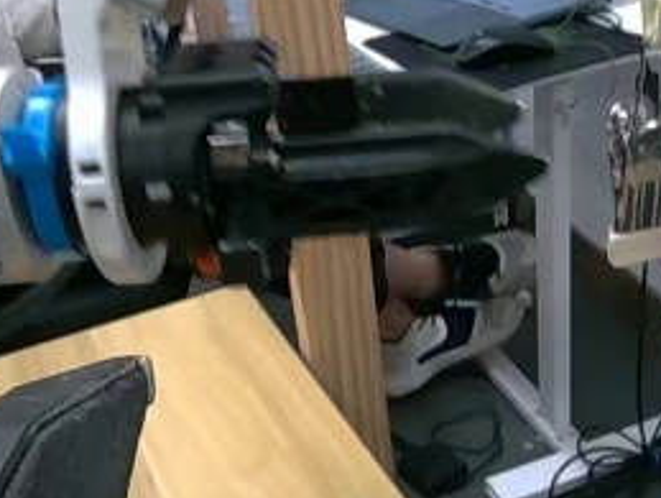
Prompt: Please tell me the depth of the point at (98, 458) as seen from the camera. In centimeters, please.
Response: Depth: 9.1 cm.

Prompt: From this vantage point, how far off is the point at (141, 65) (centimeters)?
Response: Its depth is about 27.1 cm.

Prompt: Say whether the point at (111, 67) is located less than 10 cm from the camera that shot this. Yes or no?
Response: No.

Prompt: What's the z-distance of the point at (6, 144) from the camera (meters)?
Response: It's about 0.271 m away.

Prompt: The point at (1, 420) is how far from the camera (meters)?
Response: Estimated at 0.083 m.

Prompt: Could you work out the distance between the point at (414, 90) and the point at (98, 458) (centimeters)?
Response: Roughly 21.7 cm in a straight line.

